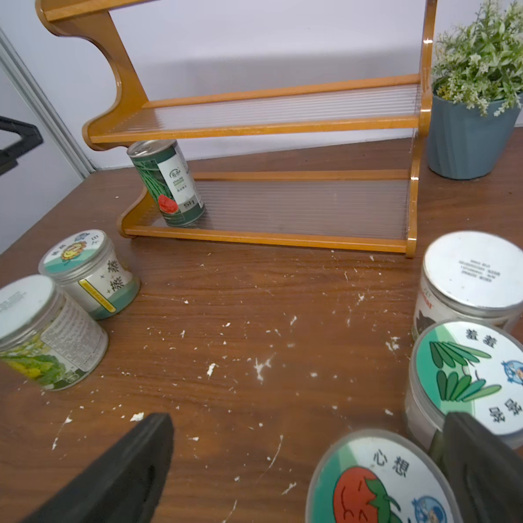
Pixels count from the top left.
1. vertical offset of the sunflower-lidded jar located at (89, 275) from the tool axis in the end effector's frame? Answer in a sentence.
The gripper's vertical error to the sunflower-lidded jar located at (89, 275), expressed in its own frame, is 0.090 m down.
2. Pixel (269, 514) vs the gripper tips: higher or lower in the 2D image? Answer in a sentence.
In the 2D image, pixel (269, 514) appears lower than the gripper tips.
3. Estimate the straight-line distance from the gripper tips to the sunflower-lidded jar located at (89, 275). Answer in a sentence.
The sunflower-lidded jar located at (89, 275) sits 0.381 m from the gripper's fingertips.
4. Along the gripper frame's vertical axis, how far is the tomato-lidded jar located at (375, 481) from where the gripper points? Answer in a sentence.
The up/down offset of the tomato-lidded jar located at (375, 481) from the tool axis, in the gripper's own frame, is 0.100 m down.
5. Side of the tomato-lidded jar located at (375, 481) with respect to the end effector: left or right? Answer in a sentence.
To reach the tomato-lidded jar located at (375, 481), the hand has to go right.
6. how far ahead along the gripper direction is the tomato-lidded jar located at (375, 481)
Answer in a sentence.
The forward offset of the tomato-lidded jar located at (375, 481) from the gripper's fingertips along the gripper's pointing direction is 0.040 m.
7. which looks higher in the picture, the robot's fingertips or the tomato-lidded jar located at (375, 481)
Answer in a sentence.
The robot's fingertips are higher in the picture.
